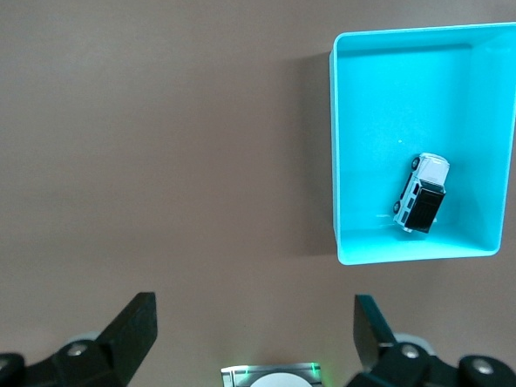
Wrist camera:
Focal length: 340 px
Question: How far away is the bin seen at <336, 143> from the hand's fingertips, in centimetres? Tell me briefly.
Answer: Looks like 32.7 cm.

